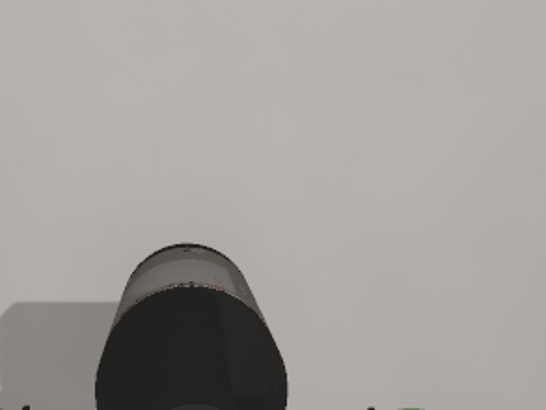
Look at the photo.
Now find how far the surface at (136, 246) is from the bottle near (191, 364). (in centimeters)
Roughly 16cm
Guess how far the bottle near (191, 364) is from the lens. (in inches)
Roughly 9in
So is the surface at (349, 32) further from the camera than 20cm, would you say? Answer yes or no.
Yes
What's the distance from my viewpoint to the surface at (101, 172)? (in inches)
Roughly 15in
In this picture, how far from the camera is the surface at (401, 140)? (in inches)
Roughly 15in
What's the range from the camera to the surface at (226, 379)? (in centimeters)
Roughly 23cm
